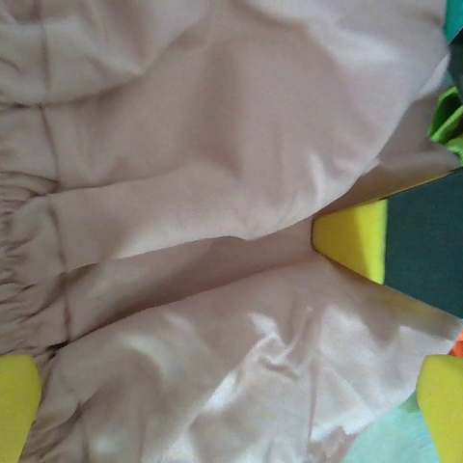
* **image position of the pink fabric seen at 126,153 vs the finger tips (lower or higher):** higher
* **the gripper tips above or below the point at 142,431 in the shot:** above
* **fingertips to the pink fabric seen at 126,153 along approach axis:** 0.07 metres
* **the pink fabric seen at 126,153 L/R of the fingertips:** left
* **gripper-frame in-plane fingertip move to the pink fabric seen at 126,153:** 0.04 metres left; 0.04 metres up
